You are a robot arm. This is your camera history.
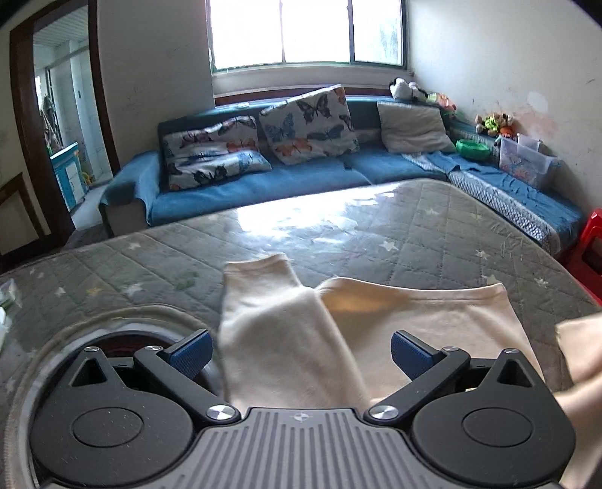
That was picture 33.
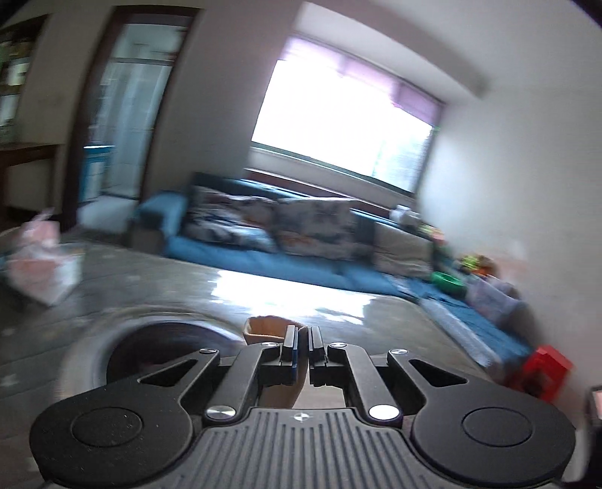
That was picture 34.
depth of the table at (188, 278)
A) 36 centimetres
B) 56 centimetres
B
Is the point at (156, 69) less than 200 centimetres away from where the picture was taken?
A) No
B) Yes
A
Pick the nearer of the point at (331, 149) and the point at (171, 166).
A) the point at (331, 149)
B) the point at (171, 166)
B
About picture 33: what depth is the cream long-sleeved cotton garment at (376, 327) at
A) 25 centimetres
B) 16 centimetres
A
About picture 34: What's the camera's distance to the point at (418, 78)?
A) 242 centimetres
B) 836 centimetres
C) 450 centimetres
A
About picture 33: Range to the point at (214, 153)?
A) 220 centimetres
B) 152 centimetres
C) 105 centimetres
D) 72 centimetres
B
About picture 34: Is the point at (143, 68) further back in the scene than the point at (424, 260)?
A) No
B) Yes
B
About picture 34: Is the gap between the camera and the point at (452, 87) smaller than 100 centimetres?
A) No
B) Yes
A
